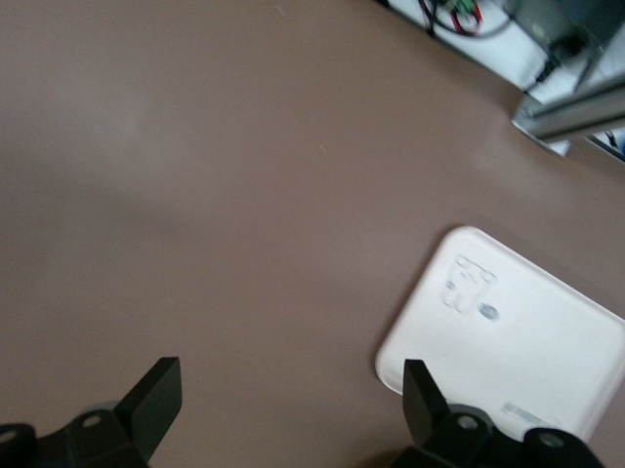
Tell me the distance from the viewpoint to the tray at (518, 331).
=> roughly 48.1 cm
does the camera sit more than 110 cm from the surface at (520, 19)
(yes/no)
=> no
How far does the camera sit from the surface at (342, 290)?
=> roughly 44.9 cm
The surface at (488, 375) vs the surface at (103, 423): is the first one farther from the camera? (yes/no)
=> yes
I want the one farther from the camera, the surface at (69, 122) or the surface at (510, 394).
=> the surface at (510, 394)
Depth to the surface at (266, 295), please.
=> roughly 43.8 cm
